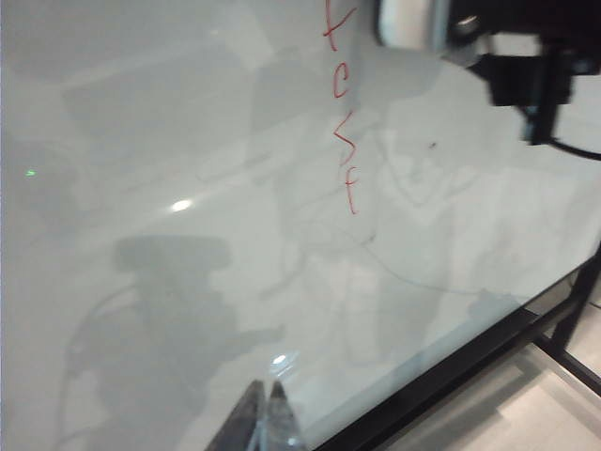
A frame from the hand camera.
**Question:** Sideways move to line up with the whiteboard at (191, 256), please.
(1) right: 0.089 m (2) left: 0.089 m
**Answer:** (2) left: 0.089 m

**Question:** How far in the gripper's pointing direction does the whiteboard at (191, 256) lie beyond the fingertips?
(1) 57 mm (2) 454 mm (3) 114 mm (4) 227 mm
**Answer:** (4) 227 mm

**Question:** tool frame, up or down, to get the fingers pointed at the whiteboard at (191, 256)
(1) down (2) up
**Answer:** (1) down

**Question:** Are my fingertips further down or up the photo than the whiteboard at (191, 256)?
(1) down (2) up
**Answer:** (1) down

